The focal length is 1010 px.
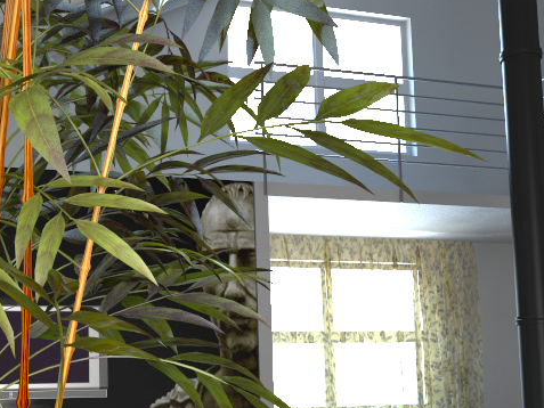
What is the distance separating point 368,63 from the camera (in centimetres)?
1057

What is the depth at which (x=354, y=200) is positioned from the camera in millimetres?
8091

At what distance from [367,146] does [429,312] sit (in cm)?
630

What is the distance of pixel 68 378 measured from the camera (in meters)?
6.86

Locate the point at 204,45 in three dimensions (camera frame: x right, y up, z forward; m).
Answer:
(-0.10, 0.23, 1.50)

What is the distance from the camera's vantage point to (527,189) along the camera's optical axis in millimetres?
6124

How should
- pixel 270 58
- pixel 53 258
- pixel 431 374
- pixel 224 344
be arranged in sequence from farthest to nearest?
pixel 431 374 > pixel 224 344 > pixel 270 58 > pixel 53 258

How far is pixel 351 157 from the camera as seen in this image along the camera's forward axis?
1.16m

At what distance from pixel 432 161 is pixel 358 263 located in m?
5.28

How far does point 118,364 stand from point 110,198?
606 cm

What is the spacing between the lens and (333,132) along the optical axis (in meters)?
10.2

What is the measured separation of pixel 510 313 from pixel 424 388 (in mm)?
10496

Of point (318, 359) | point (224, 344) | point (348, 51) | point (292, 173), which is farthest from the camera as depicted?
point (318, 359)

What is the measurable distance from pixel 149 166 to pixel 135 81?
0.23 metres

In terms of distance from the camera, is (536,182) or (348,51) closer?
(536,182)

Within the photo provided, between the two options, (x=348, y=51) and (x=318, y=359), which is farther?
(x=318, y=359)

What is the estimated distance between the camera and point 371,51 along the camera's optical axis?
10.6 m

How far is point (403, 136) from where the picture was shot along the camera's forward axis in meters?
1.08

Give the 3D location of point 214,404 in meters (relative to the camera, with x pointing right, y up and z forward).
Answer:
(-0.42, -1.46, 7.31)

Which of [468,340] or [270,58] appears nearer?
[270,58]

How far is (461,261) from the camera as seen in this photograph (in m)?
16.7

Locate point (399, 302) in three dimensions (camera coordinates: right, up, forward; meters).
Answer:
(2.63, -2.04, 20.97)

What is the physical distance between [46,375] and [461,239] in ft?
16.4
